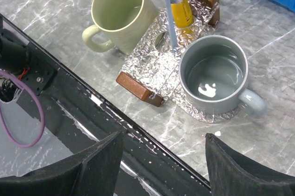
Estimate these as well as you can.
> Teleop check — nudging the hand 11in forward, would it still be short of the tray at (156, 60)? True or false?
False.
> How big is the sideways gap from the hand to the tray at (156, 60), and which way, in inches?
Roughly 0.7in left.
